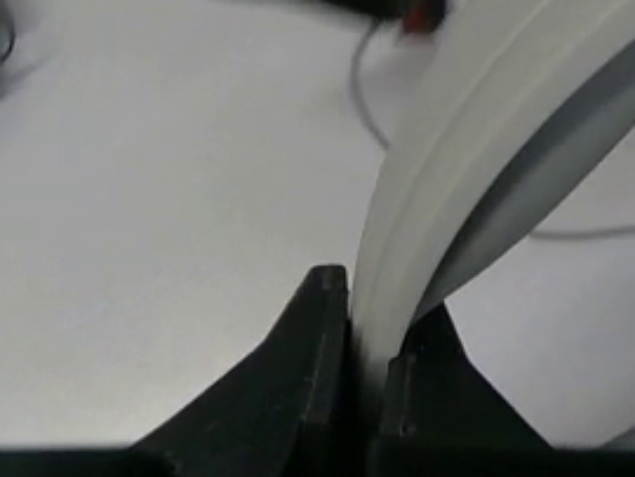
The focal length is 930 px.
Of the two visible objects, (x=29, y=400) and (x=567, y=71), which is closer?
(x=567, y=71)

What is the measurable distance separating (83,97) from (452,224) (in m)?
0.526

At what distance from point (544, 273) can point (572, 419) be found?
0.087 meters

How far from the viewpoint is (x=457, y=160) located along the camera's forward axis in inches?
3.74

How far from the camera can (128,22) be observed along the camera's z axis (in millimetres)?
600

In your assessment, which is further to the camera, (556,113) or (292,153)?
(292,153)

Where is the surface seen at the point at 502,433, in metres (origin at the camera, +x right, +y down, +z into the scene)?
(0.017, 0.018, 0.084)

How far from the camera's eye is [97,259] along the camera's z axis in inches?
22.57

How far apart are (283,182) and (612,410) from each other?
24.0cm

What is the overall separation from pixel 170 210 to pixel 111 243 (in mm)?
40

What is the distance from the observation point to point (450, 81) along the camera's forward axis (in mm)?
99

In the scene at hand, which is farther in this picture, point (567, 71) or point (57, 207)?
point (57, 207)

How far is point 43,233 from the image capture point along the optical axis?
1.898 feet

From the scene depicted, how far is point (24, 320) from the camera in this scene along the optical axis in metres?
0.570

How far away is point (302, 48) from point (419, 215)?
50.3 centimetres

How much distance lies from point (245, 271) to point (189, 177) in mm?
69

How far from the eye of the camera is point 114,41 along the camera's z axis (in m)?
0.598

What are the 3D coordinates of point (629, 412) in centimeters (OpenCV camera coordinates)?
(18.3, 10.2, 53.2)

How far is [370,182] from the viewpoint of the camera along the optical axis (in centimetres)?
56.8

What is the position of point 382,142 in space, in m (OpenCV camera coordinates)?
(0.041, -0.060, 0.571)

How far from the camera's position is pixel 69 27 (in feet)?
1.976
